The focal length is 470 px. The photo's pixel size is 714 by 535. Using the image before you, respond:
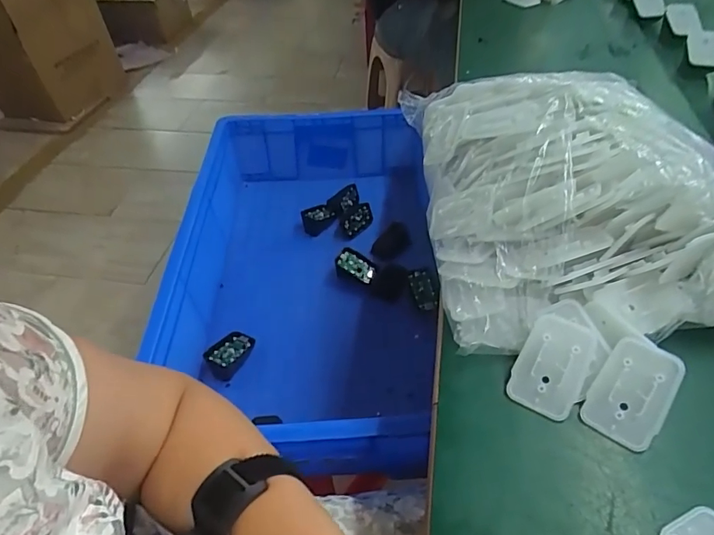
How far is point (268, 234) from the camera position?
836 mm

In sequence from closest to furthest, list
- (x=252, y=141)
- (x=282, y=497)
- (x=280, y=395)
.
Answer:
(x=282, y=497) < (x=280, y=395) < (x=252, y=141)

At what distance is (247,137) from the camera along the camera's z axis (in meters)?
0.849

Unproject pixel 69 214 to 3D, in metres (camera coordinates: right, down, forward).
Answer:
(-0.928, -0.170, 1.511)

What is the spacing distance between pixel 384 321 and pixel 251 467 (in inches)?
17.30

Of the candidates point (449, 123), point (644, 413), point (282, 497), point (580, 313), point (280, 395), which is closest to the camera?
point (282, 497)

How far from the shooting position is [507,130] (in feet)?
1.385

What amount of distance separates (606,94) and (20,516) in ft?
1.591

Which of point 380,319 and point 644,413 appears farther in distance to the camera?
point 380,319

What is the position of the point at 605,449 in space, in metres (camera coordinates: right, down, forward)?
(0.164, 0.120, 0.309)

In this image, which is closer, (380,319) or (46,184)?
(380,319)

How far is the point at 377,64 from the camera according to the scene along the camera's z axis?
59.66 inches

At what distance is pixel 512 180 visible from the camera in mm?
394

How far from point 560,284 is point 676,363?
9.1 centimetres

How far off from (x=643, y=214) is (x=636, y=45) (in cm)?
50.1

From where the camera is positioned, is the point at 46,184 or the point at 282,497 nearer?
the point at 282,497

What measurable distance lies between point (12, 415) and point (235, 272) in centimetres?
60.9

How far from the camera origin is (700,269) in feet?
1.070

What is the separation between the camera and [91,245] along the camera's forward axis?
4.828ft

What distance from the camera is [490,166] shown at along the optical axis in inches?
16.74

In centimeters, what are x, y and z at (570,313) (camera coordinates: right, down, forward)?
(15.8, 3.4, 34.7)

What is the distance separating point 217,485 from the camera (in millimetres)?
254

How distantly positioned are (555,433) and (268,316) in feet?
1.571
